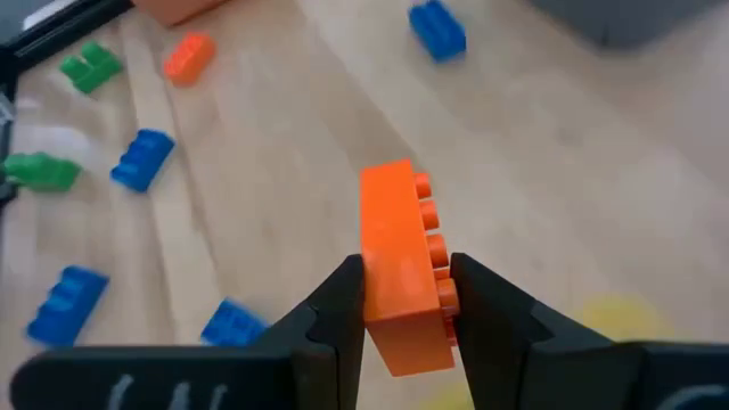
Grasp planning: width of the blue block seen at (64, 312)? Give it in cm.
3.4
What size is the green block seen at (89, 72) along its longest edge? Give it in cm.
6.0
For the blue block seen at (64, 312) and the green block seen at (89, 72), whose distance to the camera is larger?
green block
Q: distance between the blue block seen at (64, 312) and the green block seen at (89, 72)? Give it in cm.
33.4
